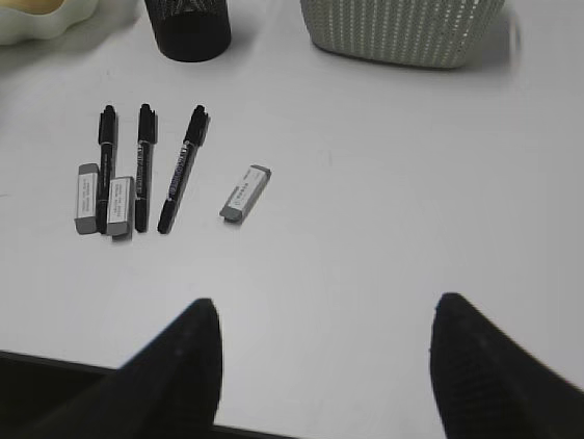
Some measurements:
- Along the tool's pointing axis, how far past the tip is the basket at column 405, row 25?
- Roughly 0.403m.
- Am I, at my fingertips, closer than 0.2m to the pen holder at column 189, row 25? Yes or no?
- No.
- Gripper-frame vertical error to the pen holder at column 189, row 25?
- 0.049m up.
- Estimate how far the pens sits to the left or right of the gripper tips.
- 0.149m to the left.
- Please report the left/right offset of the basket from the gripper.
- 0.077m to the right.
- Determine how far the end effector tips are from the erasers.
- Roughly 0.297m.
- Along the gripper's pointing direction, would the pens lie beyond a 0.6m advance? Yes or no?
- No.
